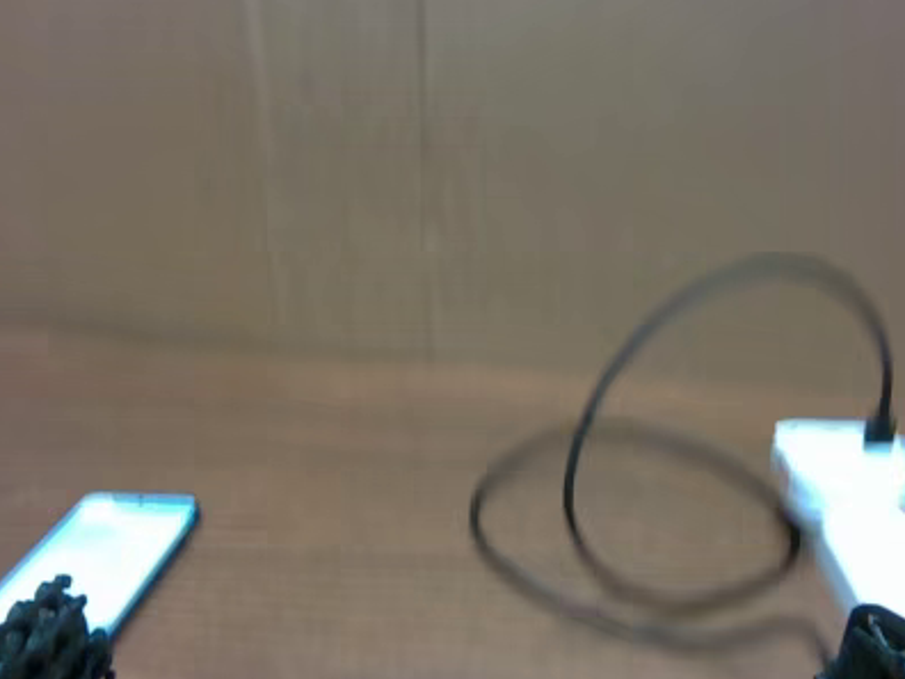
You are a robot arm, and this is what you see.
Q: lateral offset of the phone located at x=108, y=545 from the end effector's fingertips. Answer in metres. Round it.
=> Left 0.21 m
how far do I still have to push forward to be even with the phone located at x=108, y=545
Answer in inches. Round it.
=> About 10 in
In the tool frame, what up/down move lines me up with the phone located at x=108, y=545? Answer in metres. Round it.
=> Down 0.19 m
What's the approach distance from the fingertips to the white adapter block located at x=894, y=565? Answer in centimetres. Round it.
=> About 21 cm
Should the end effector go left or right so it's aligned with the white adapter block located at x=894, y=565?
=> Right
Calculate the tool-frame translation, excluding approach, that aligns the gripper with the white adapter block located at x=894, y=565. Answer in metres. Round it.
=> Right 0.20 m, then down 0.16 m
